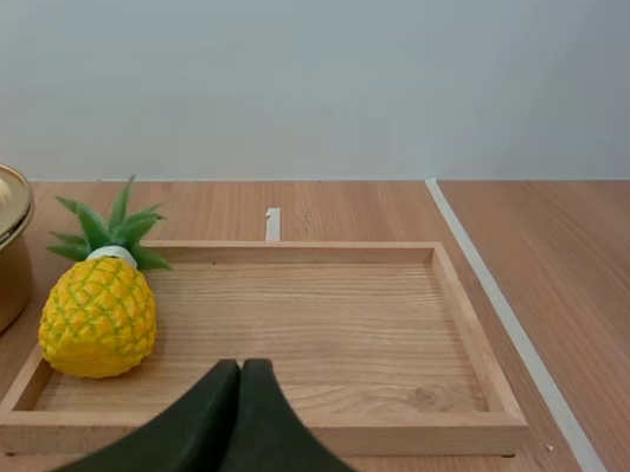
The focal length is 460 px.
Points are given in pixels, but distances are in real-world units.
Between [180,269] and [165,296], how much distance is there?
0.031 meters

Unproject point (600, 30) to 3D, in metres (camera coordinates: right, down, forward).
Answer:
(0.254, -0.183, 0.424)

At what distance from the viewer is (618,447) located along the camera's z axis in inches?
9.39

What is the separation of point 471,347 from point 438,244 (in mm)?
98

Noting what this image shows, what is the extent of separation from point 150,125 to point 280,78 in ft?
0.441

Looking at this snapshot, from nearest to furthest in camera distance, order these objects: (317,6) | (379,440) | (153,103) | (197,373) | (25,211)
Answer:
(379,440), (197,373), (25,211), (317,6), (153,103)

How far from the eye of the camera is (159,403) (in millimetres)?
241

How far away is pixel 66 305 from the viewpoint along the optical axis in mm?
223

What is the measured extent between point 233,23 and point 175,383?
305 millimetres

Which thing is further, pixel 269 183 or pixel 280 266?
pixel 269 183

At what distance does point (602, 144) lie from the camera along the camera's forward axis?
1.599 feet

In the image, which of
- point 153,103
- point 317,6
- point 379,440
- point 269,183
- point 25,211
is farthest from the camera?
point 269,183

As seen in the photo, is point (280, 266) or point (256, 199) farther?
point (256, 199)

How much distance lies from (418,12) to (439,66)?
0.173 ft

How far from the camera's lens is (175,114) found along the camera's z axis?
44.0 cm

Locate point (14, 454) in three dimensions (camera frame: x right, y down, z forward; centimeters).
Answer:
(-15.4, 11.2, 22.2)

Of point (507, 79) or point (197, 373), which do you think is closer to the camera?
point (197, 373)

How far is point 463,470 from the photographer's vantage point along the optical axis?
0.224 metres

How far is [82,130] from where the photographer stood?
0.444m

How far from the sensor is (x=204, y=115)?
0.443 metres

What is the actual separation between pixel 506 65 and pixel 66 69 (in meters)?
0.403

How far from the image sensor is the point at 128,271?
0.255 meters

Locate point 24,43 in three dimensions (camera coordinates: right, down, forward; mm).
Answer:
(-256, -170, 397)
